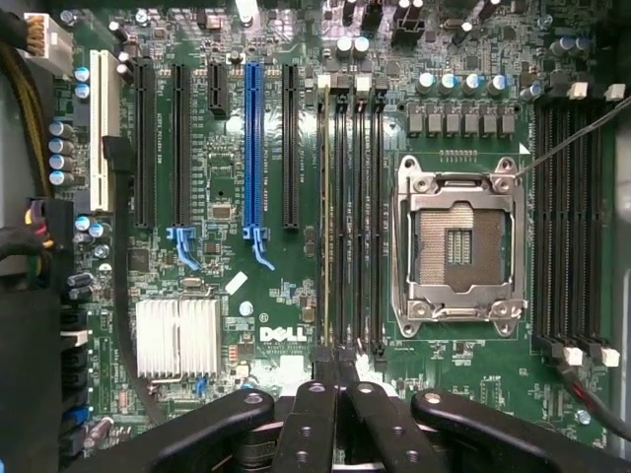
the point at (343, 251) to the point at (302, 407) depth separation (millimetres): 124
the point at (241, 437)/the point at (137, 27) closer to camera: point at (241, 437)
measured depth of the point at (416, 147) (millimetres): 222
the point at (606, 322) range from camera (millimetres): 224
the point at (41, 260) distance from viewpoint (millimetres): 184
the point at (416, 147) / the point at (137, 27) distance (millimetres): 174
